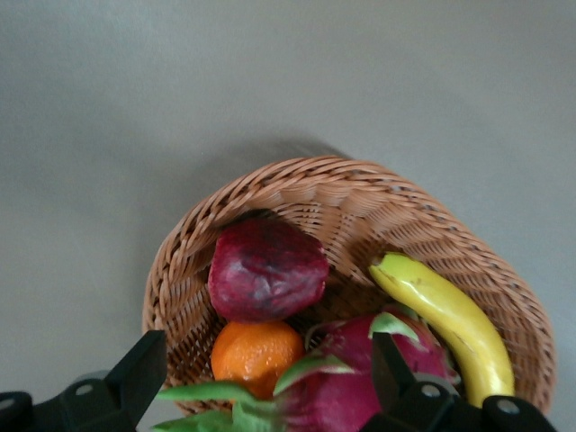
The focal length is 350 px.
- With sorted(objs, key=lambda o: -o.x), would the yellow banana at (412,283) appear before or after a detection at the image's centre column?
= before
- From the camera's angle, does the yellow banana at (412,283) head right if it's pushed away from the dark red apple at (268,270)?
= yes
